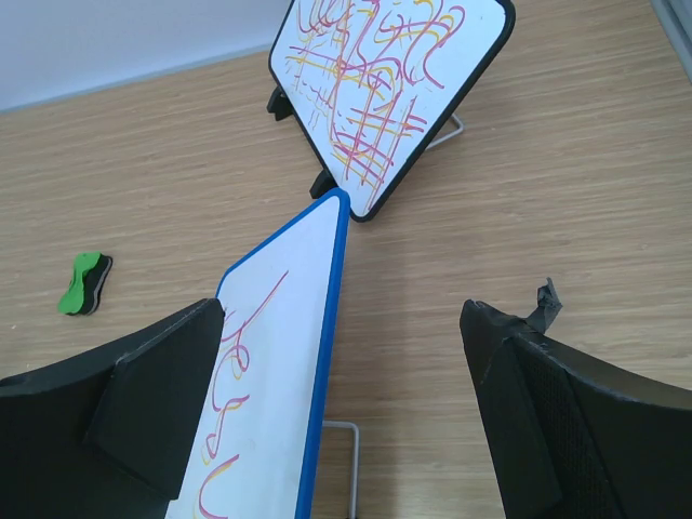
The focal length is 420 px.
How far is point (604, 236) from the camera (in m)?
0.35
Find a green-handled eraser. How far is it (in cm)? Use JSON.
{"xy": [80, 300], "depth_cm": 45.3}
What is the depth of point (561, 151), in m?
0.40
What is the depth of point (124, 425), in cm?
8.6
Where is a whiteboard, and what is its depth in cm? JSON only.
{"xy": [249, 473], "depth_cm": 23.7}
